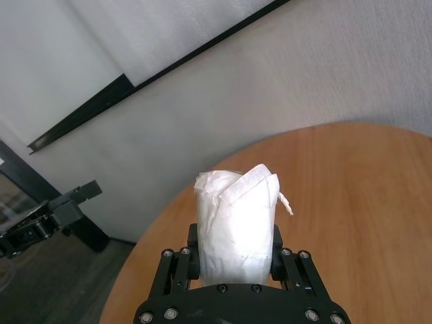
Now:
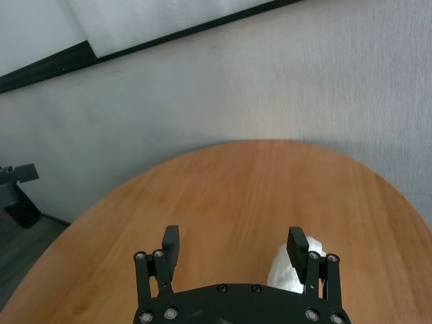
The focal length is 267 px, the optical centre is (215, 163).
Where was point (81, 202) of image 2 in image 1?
[142, 221]
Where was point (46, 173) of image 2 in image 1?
[107, 199]
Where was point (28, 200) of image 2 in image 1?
[96, 227]
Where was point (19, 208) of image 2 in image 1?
[90, 235]
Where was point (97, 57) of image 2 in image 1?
[134, 86]
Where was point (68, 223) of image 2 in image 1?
[134, 243]
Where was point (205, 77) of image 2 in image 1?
[235, 81]
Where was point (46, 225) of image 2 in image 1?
[115, 247]
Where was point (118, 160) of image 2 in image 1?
[168, 176]
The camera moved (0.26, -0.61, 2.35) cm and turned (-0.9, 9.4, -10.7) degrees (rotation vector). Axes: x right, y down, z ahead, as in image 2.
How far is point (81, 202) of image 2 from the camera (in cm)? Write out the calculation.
Same point in image 1: (142, 221)
Lens distortion: small
Corrected for the turn = (142, 221) rotated by (0.9, -9.4, 10.7) degrees = (83, 201)
Disparity in x = 83 - 81 = 2 px, too small to triangulate
Depth by eye ≈ 148.0 cm
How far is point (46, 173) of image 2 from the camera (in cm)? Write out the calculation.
Same point in image 1: (107, 199)
Lens distortion: small
Corrected for the turn = (107, 199) rotated by (0.9, -9.4, 10.7) degrees = (47, 171)
Disparity in y = 171 - 173 = -2 px, too small to triangulate
Depth by eye ≈ 148.6 cm
